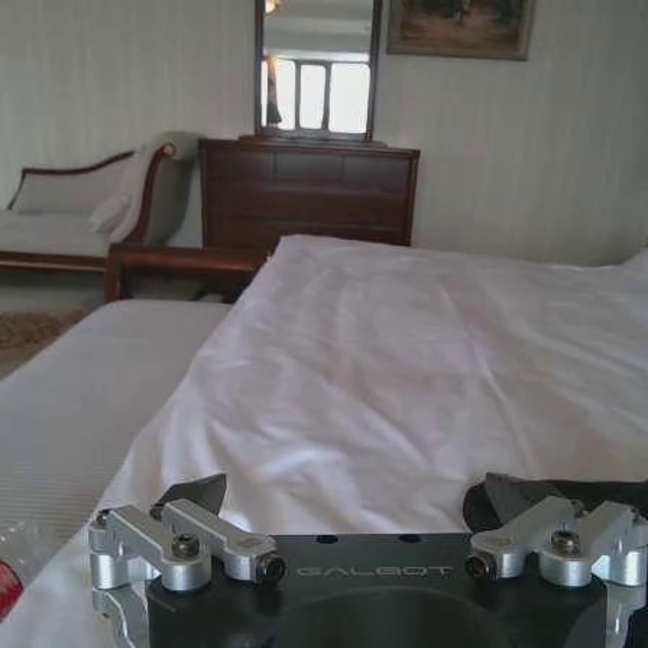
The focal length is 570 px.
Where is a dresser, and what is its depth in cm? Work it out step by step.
Pixel: (268, 188)
Endpoints: (203, 191), (414, 203)
Size in pixels = √((414 - 203)² + (203 - 191)²) = 211 px
True size ≈ 113.2 cm
Depth = focal length · true size / size in pixels = 570 · 113.2 / 211 = 305.8 cm
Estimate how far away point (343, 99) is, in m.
3.287
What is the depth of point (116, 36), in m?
3.203
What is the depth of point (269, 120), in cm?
332.3
